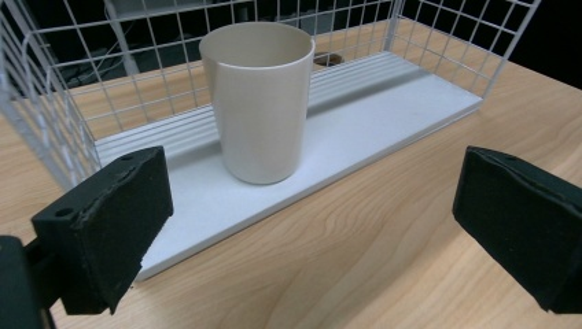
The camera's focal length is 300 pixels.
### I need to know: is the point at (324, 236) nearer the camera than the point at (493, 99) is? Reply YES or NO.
YES.

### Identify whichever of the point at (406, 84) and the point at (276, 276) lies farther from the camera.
The point at (406, 84) is more distant.

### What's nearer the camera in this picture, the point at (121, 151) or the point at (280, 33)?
The point at (280, 33) is closest.

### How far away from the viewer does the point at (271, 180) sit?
23.4cm or so.

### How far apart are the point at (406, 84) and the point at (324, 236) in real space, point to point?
They're about 23.6cm apart.

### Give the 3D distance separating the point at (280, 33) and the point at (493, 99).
I get 31.6cm.

